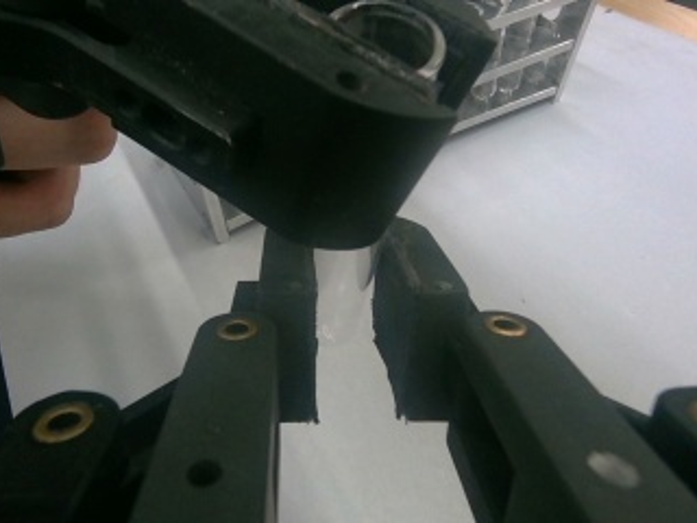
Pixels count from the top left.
For this image, determine the depth of the spot at column 560, row 345.
Options: 45.7 centimetres | 20.4 centimetres | 13.6 centimetres | 30.5 centimetres
20.4 centimetres

Compute the depth of the spot at column 608, row 55 in camera coordinates.
Options: 35.9 centimetres | 72.9 centimetres
35.9 centimetres

What's the depth to the spot at column 554, row 360?
Options: 6.9 centimetres | 4.3 centimetres
6.9 centimetres

Which one is deeper in the image, the spot at column 430, row 264 or the spot at column 314, row 502?
Options: the spot at column 314, row 502 | the spot at column 430, row 264
the spot at column 314, row 502

How much distance separates the camera from the spot at column 436, row 297?
Options: 21.2 centimetres | 12.8 centimetres | 7.8 centimetres
7.8 centimetres

What's the camera's distance to the spot at column 112, row 415?
Options: 4.0 centimetres | 8.4 centimetres | 2.8 centimetres | 5.8 centimetres
5.8 centimetres

